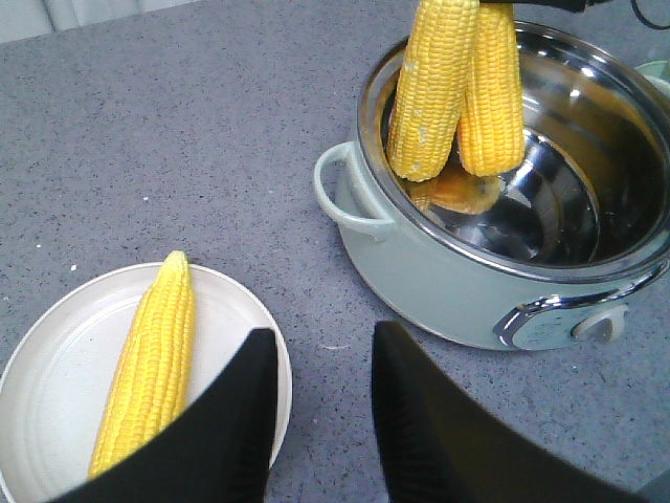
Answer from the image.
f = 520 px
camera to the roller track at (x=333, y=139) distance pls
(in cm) No roller track visible.
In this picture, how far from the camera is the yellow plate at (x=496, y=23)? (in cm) Yellow plate not found.
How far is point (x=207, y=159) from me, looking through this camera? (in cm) 49.4 cm.
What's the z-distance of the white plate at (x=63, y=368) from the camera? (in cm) 37.3 cm.
